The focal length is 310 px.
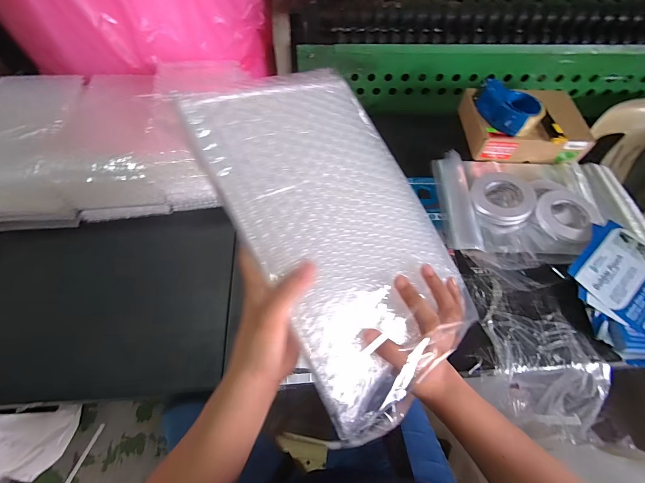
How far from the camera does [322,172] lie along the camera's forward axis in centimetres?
28.5

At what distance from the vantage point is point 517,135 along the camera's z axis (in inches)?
29.65

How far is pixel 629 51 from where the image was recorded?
2.770 ft

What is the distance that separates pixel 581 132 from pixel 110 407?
5.675 feet

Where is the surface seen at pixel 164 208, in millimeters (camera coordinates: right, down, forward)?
(-349, -72, 685)

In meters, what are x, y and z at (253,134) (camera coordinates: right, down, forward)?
(-0.059, -0.092, 0.268)

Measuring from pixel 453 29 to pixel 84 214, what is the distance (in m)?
1.034

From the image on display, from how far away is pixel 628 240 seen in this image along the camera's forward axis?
25.71 inches

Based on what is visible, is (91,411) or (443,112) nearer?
(443,112)

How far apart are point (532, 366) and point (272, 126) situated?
0.588 meters

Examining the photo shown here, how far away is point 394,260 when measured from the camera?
29.4cm

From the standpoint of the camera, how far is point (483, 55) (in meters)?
0.871

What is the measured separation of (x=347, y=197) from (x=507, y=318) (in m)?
0.485

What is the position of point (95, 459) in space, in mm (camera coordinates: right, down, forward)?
(-786, 755, 1078)

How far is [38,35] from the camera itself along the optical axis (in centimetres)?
68.9

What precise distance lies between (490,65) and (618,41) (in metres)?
0.335

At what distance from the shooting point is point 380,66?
2.982 ft

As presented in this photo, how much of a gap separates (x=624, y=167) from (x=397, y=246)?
1224 mm

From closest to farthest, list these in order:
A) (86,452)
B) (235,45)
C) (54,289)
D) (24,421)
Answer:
1. (54,289)
2. (235,45)
3. (24,421)
4. (86,452)

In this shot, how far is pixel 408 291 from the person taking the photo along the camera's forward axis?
0.895 feet

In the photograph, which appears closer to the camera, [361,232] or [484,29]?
[361,232]

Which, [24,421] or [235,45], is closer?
[235,45]

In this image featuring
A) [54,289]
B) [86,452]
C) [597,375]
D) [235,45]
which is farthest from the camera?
[86,452]
